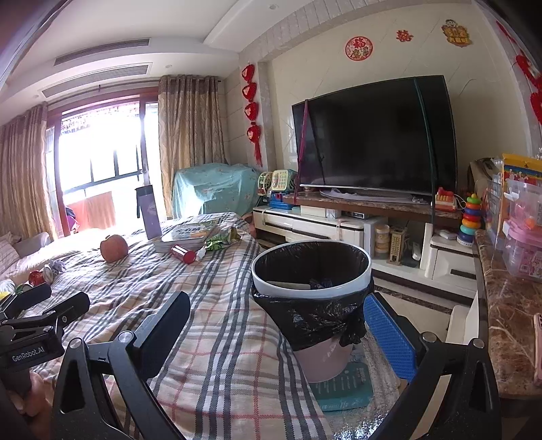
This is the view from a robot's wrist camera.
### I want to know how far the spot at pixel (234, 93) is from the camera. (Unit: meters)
Estimated at 2.44 m.

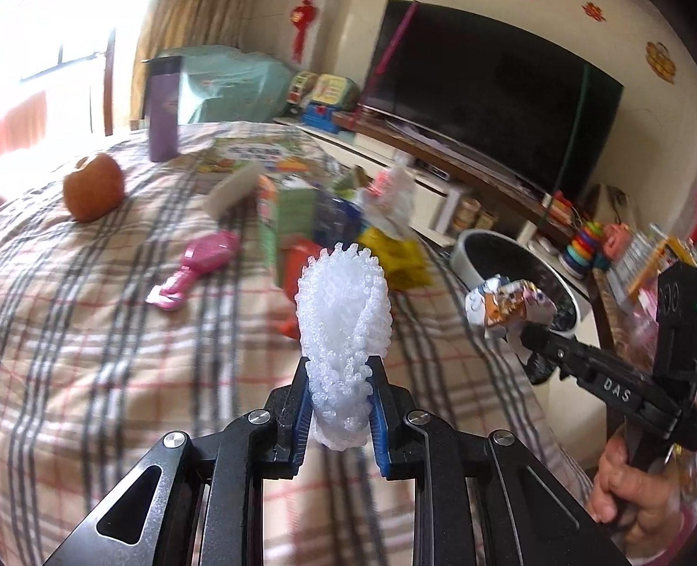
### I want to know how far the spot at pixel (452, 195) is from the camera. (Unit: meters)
Estimated at 1.14 m.

